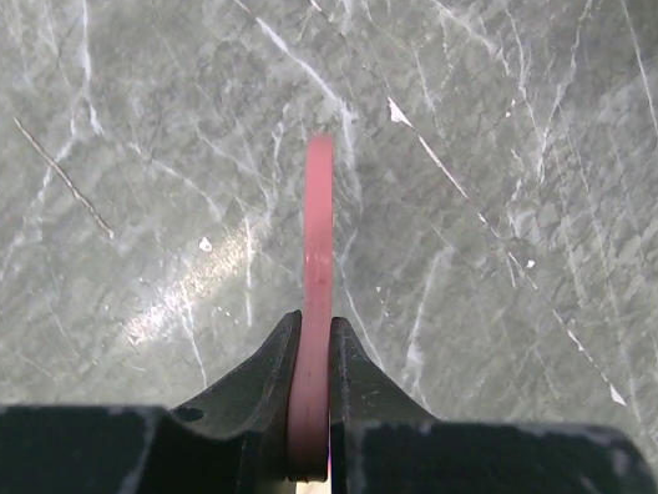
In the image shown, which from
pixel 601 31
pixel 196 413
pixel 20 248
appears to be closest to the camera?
pixel 196 413

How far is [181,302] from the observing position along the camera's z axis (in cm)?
36.4

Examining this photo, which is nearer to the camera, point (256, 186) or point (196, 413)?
point (196, 413)

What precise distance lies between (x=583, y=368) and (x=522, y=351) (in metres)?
0.058

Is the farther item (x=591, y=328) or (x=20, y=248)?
(x=591, y=328)

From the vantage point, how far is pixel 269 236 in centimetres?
37.1

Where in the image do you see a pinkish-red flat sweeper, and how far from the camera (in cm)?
[318, 243], 17.0 cm

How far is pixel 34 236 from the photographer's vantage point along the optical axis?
0.353m

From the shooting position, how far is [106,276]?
14.10 inches

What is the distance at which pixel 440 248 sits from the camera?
0.385 m

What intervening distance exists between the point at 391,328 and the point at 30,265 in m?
0.271

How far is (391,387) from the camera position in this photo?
0.288 feet

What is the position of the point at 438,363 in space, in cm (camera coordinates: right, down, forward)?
(8.8, 9.4, 38.6)

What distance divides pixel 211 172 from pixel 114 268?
100mm

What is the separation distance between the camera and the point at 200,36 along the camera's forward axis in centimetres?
36.4

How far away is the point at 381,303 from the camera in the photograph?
0.380 m

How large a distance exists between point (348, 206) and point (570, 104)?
201mm

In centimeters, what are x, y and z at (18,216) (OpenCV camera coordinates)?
(-22.2, -2.2, 35.1)
